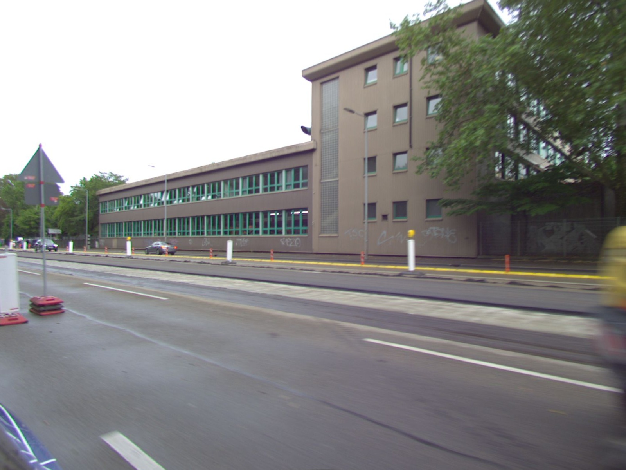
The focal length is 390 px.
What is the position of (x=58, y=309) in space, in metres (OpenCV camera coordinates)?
(-5.20, 1.47, 8.18)

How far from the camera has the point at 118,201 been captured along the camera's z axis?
2662 inches

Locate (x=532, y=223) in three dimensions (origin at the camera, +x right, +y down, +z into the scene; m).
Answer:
(15.06, -0.78, 26.23)

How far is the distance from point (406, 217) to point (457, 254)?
7396mm

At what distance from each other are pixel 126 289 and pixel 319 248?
23855 mm

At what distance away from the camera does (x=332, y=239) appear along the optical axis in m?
34.2

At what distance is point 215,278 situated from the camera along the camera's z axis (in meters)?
15.4

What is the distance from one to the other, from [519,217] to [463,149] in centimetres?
749

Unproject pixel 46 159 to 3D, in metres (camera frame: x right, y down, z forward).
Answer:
(-5.66, -1.56, 8.50)

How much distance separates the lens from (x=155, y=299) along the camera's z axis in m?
10.0

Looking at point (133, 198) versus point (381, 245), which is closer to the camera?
point (381, 245)

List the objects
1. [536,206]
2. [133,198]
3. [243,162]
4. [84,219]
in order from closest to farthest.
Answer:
[536,206] < [243,162] < [133,198] < [84,219]

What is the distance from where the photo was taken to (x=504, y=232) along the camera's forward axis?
26.2m

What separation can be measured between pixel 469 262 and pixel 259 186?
23.9m

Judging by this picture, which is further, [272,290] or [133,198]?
[133,198]

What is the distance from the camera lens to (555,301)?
798cm

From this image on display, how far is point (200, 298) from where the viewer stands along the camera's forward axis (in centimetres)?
1047

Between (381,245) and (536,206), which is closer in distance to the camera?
(536,206)

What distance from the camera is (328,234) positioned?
34.9 metres

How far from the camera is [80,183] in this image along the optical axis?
75.6m

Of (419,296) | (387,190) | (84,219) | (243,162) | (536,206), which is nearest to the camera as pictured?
(419,296)

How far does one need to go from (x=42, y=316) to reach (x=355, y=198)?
87.1ft

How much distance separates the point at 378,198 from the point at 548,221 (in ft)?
39.5
